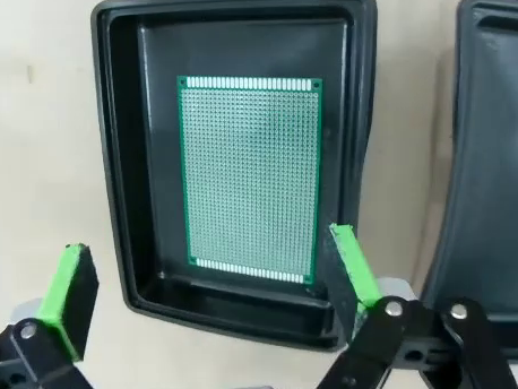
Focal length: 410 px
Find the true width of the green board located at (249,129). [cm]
7.7 centimeters

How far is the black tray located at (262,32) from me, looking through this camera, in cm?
19.8 centimeters

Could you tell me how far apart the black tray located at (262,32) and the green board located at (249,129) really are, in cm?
5.1 centimeters

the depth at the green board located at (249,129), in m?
0.215 meters

